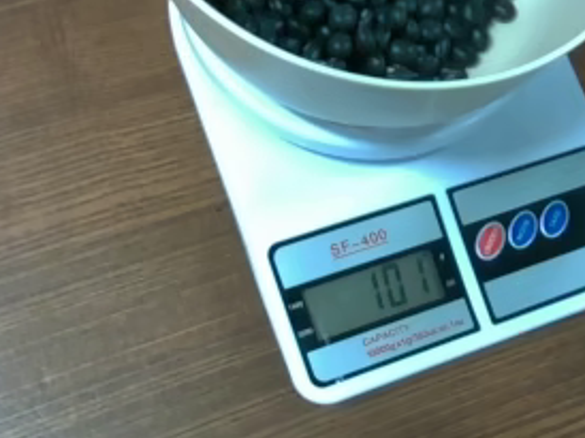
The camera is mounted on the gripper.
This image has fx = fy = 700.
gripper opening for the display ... 2 centimetres
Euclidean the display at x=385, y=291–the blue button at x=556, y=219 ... 8 centimetres
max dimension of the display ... 5 centimetres
